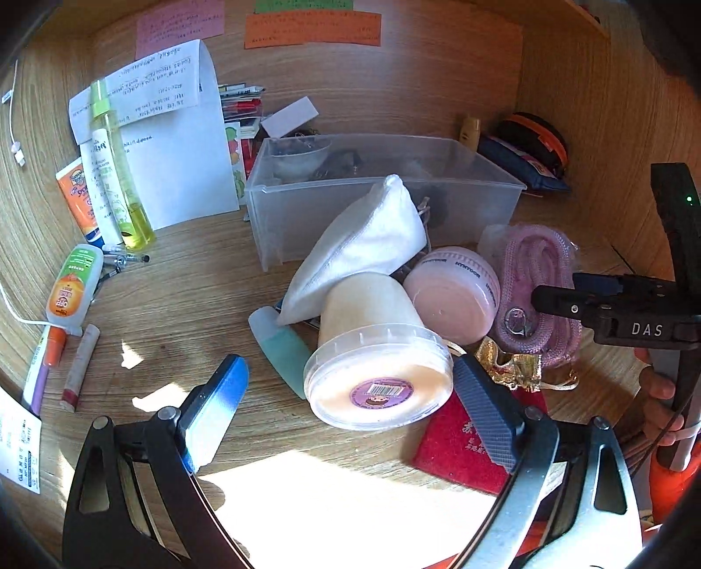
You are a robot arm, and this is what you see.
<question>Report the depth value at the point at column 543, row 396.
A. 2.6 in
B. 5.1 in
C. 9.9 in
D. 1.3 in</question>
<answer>B</answer>
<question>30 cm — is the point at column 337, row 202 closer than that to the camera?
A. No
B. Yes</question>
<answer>B</answer>
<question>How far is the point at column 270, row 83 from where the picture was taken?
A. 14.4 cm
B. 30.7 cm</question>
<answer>B</answer>
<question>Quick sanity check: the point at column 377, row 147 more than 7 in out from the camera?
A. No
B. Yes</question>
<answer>B</answer>
